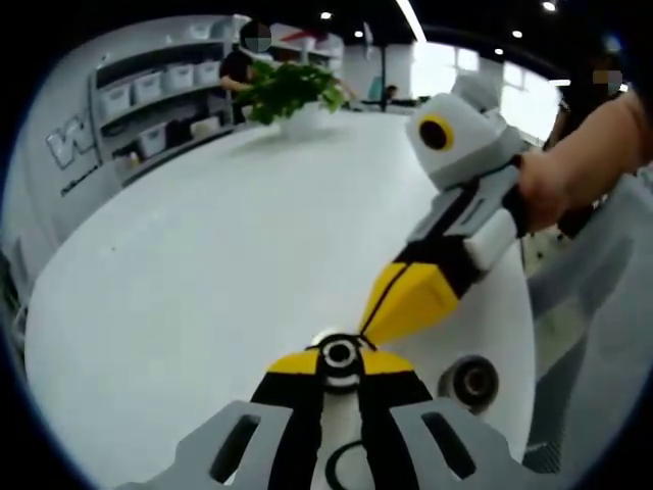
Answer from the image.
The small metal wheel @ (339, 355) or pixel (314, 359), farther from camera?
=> The small metal wheel @ (339, 355) is the farther one.
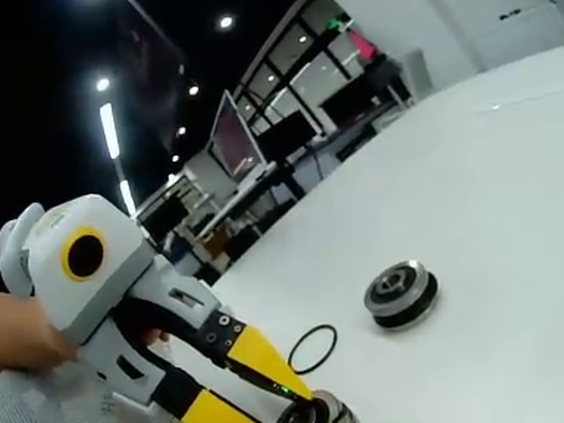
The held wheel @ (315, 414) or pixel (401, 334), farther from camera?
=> Pixel (401, 334) is the farther one.
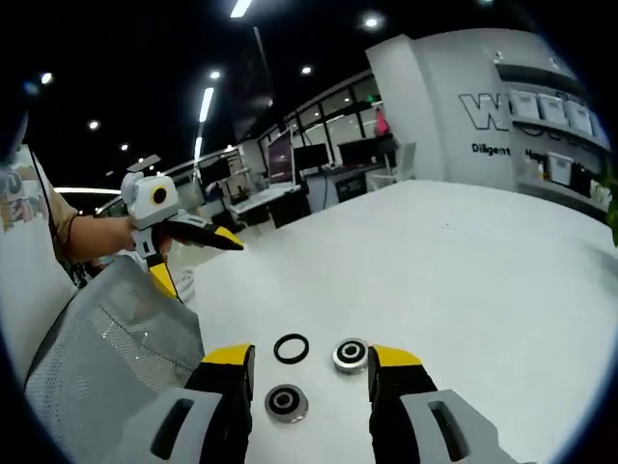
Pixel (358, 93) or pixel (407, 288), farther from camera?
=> Pixel (358, 93) is the farther one.
